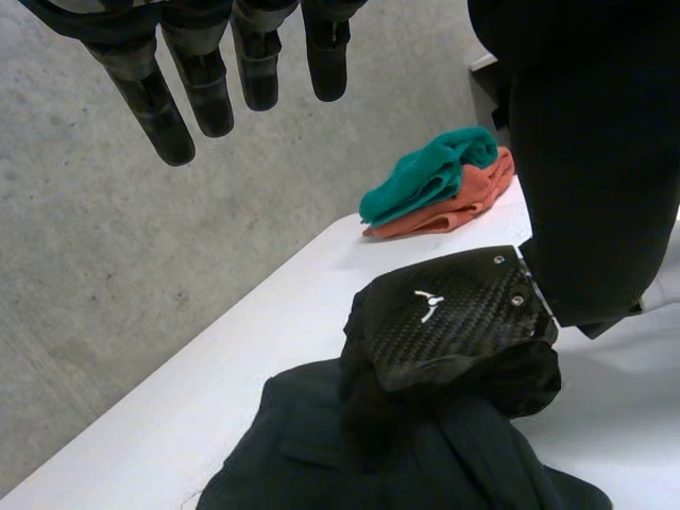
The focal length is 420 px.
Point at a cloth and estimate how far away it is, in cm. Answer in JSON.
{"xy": [426, 175], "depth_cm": 59.3}
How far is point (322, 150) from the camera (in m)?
1.01
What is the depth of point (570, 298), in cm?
20.6
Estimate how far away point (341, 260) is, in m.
0.74
